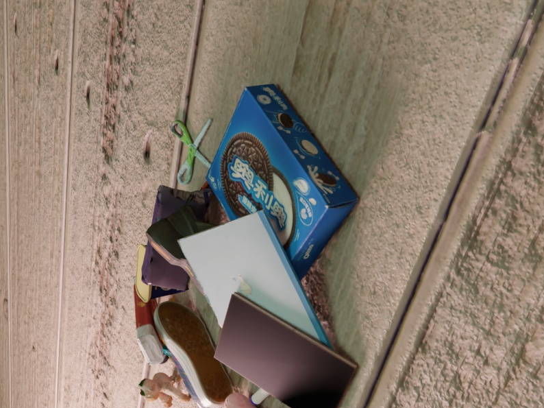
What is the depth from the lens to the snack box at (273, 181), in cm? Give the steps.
Edge pixels: (231, 116), (326, 245)
Real size parallel to the image plane ≈ 23.4 cm
Apparent size = √((326 - 231)² + (245 - 116)²) = 160 px
Focal length ≈ 630 px
Depth = focal length × real size / apparent size = 630 × 23.4 / 160 = 92.1 cm
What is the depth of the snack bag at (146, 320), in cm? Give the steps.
Edge pixels: (134, 285), (149, 364)
Real size parallel to the image plane ≈ 16.6 cm
Apparent size = √((149 - 134)² + (364 - 285)²) = 80 px
Depth = focal length × real size / apparent size = 630 × 16.6 / 80 = 130.7 cm
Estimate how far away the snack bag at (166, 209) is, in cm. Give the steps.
Edge pixels: (184, 190), (161, 296)
Real size parallel to the image plane ≈ 19.4 cm
Apparent size = √((184 - 161)² + (296 - 190)²) = 108 px
Depth = focal length × real size / apparent size = 630 × 19.4 / 108 = 113.2 cm
